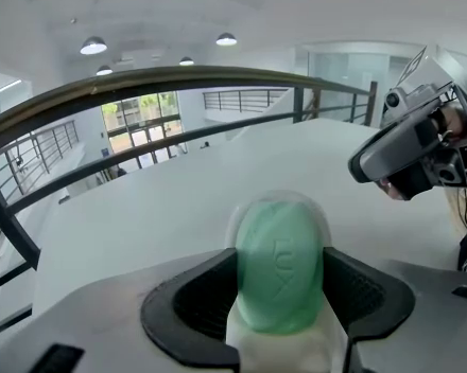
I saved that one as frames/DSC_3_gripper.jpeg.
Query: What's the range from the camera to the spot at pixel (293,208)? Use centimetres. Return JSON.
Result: {"result_cm": 9.2}
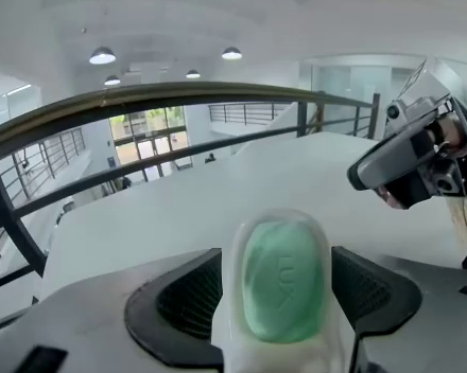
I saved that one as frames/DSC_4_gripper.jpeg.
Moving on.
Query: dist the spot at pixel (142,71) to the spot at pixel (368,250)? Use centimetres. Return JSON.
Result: {"result_cm": 651.0}
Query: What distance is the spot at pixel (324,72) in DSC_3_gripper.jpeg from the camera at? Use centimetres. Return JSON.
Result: {"result_cm": 365.1}
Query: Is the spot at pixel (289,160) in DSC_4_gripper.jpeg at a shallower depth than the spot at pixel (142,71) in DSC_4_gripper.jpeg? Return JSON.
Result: {"result": true}
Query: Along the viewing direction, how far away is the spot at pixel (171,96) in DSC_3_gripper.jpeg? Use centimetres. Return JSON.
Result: {"result_cm": 547.0}
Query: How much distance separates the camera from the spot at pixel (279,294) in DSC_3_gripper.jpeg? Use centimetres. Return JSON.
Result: {"result_cm": 7.9}
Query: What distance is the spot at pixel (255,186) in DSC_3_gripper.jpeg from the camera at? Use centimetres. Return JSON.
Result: {"result_cm": 29.5}
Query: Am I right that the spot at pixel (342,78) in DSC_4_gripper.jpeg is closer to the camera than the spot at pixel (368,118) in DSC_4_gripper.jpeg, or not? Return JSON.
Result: {"result": false}
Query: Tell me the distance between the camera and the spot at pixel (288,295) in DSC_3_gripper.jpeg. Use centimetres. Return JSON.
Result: {"result_cm": 7.7}
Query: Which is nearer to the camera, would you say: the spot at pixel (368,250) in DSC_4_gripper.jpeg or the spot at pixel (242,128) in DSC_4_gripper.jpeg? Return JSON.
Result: {"result": "spot at pixel (368,250) in DSC_4_gripper.jpeg"}
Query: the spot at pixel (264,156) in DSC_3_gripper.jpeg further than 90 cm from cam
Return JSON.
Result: {"result": false}
